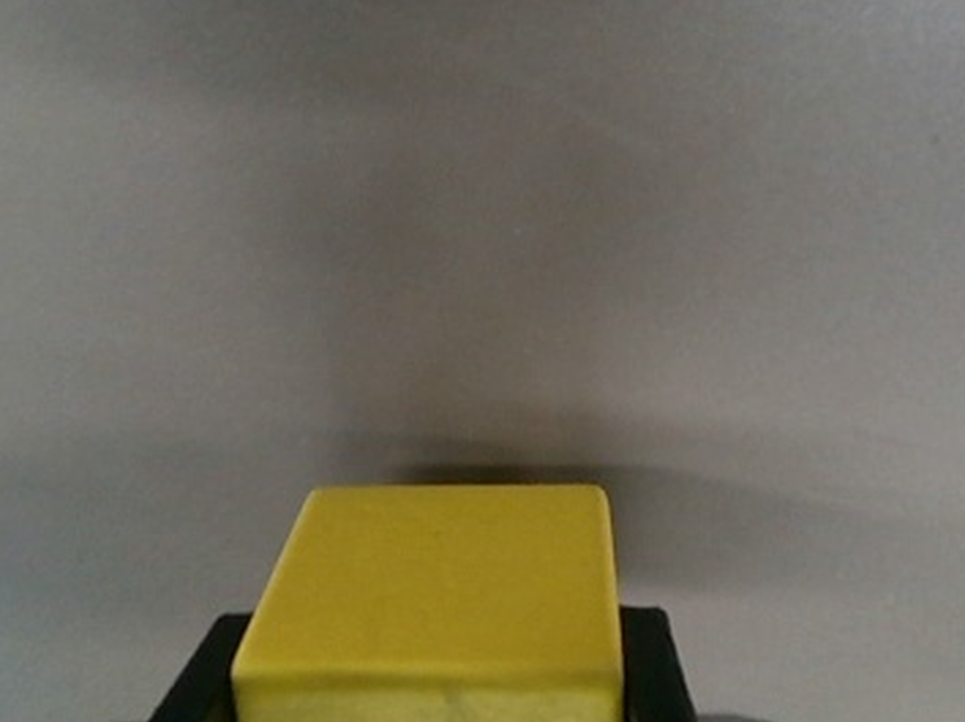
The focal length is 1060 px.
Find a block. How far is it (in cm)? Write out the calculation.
Location: (432, 652)
Opposite edges: (238, 705), (620, 705)
Size in pixels = 620 − 238 = 382 px
Actual size ≈ 4.7 cm
Distance from the camera = focal length × actual size / size in pixels = 1060 × 4.7 / 382 = 13.0 cm
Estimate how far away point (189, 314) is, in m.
0.180
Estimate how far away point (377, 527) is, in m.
0.159
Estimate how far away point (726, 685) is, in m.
0.197
